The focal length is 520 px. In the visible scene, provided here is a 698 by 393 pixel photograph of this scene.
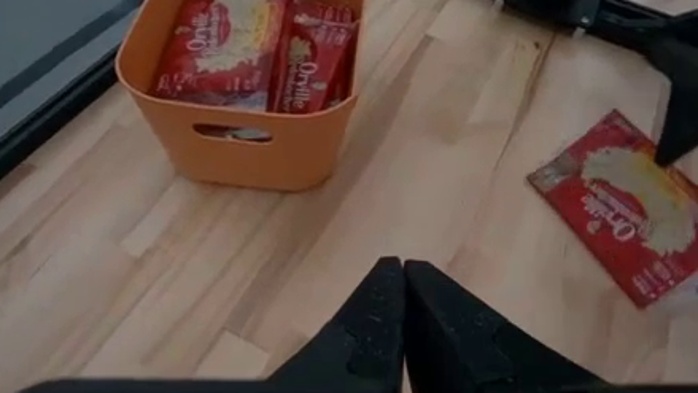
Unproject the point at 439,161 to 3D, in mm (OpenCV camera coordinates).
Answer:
(93, -36, 523)

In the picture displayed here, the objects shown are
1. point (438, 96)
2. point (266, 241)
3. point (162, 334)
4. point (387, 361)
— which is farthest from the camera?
point (438, 96)

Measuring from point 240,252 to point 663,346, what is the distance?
0.367 meters

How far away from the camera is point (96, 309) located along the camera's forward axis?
40.2cm

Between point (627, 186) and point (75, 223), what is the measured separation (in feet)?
1.691

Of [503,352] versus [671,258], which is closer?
[503,352]

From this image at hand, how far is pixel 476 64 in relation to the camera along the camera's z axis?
619 mm

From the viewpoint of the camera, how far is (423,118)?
55.7cm

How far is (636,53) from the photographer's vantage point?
664 millimetres

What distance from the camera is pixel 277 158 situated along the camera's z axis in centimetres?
42.4

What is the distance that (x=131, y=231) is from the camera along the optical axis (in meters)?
0.445

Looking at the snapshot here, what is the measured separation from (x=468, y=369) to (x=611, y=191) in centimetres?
50.2

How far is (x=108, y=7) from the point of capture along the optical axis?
2.139 m

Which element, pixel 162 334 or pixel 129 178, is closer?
pixel 162 334

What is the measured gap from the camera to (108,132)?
508 mm

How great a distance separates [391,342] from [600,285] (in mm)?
449

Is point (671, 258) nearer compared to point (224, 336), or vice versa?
point (224, 336)

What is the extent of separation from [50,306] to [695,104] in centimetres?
52.0

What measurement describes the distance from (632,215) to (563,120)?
0.465 feet

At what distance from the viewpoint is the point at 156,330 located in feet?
1.300

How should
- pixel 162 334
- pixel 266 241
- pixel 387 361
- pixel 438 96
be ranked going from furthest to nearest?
pixel 438 96 > pixel 266 241 > pixel 162 334 > pixel 387 361

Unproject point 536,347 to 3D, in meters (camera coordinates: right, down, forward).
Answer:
(0.025, 0.020, 0.067)

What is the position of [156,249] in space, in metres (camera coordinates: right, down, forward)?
(-0.162, 0.044, 0.438)
